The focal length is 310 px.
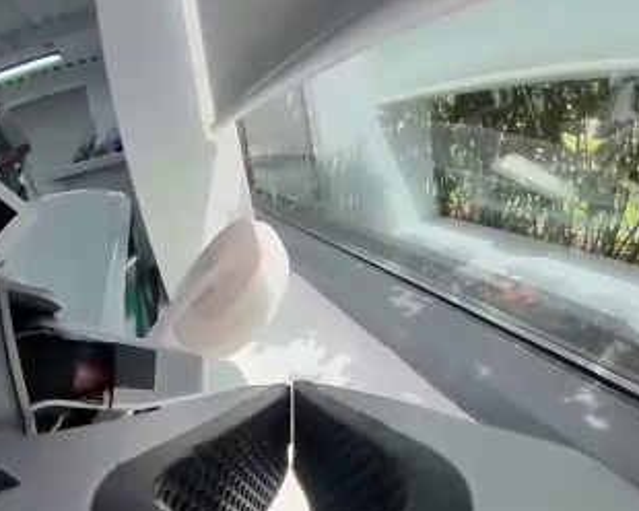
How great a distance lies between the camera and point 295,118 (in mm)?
899

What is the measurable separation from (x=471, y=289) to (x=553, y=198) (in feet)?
0.57

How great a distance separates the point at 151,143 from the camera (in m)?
0.48

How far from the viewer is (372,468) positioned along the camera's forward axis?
72mm

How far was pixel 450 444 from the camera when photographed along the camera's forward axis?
0.230 feet

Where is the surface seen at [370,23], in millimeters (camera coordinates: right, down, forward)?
(24, -99, 114)

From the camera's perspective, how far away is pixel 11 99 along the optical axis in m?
3.11

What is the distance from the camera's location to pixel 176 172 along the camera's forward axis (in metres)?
0.51

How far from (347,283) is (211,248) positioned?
0.793ft

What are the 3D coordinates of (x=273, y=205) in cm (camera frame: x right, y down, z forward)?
(-15.4, -16.8, 102.5)

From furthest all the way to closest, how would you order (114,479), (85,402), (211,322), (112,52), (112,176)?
(112,176), (112,52), (211,322), (85,402), (114,479)

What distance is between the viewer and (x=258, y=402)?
9.3 centimetres

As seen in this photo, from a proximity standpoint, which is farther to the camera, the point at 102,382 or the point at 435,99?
the point at 435,99

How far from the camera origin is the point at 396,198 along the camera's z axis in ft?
2.15

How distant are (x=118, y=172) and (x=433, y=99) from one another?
1497mm

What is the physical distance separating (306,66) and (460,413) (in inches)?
12.61

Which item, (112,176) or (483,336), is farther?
(112,176)

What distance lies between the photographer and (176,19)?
42.7 cm

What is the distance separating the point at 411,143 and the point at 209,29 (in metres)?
0.41

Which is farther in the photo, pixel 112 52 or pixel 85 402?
pixel 112 52

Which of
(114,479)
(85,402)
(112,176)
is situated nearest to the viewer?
(114,479)

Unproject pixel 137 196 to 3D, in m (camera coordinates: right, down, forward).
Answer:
(-0.322, -0.101, 0.493)

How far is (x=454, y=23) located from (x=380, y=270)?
406mm
